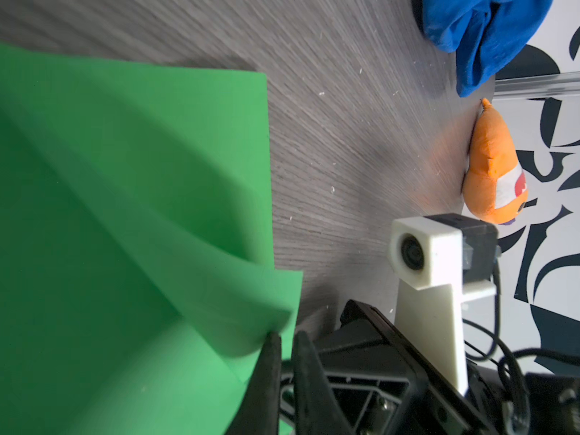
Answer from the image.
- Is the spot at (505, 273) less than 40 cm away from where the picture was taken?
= No.
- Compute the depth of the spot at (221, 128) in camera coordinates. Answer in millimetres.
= 85
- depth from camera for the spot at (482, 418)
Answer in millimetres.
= 115
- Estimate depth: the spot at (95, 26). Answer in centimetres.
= 5.8
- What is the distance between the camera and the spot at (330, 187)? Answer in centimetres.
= 15.1
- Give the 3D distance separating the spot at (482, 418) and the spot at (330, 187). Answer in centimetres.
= 12.5
